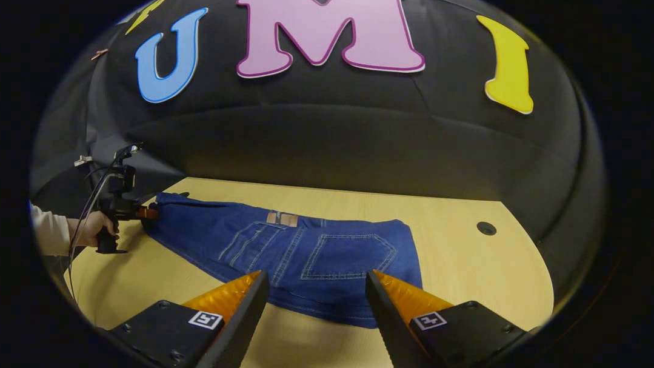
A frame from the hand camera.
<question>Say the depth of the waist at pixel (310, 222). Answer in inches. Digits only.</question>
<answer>14.7</answer>
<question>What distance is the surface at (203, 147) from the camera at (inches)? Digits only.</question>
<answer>19.1</answer>
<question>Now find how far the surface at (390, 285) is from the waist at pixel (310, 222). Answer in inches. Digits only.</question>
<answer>10.7</answer>
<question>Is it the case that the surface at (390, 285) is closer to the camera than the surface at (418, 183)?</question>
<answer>Yes.</answer>
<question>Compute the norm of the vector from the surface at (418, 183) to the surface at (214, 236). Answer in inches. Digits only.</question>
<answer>18.9</answer>
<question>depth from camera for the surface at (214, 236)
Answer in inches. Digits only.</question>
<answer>12.5</answer>
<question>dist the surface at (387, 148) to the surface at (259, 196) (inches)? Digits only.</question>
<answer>13.8</answer>
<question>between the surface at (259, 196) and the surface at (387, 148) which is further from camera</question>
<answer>surface at (259, 196)</answer>
